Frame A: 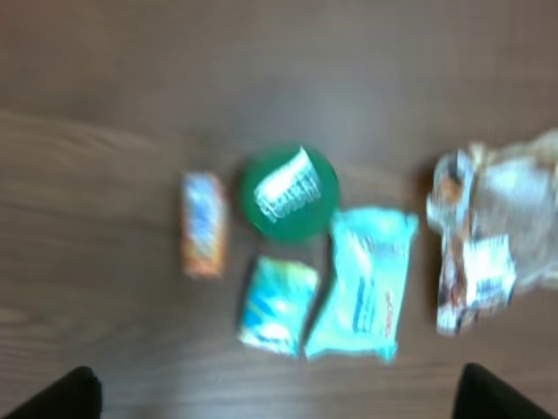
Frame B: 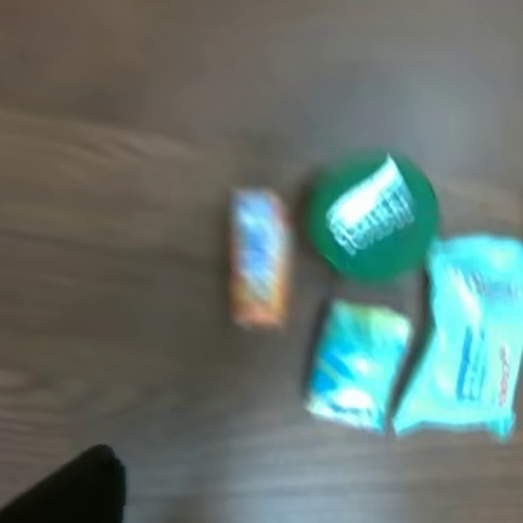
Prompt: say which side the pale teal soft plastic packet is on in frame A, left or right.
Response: right

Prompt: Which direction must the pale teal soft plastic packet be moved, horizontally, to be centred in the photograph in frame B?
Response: left

